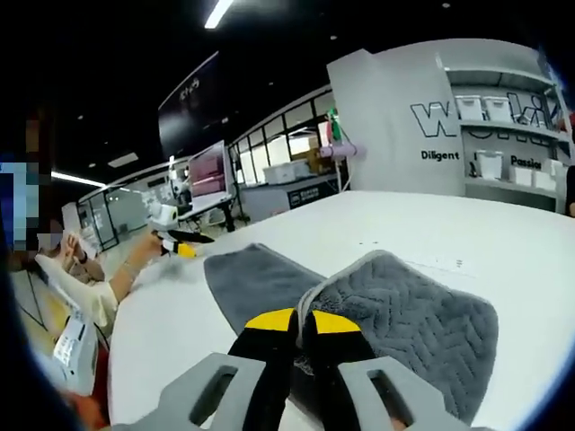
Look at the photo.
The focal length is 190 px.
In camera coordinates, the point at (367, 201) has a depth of 0.82 m.
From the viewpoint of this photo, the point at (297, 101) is 3.72 m away.
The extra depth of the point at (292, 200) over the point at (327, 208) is 1.55 m.
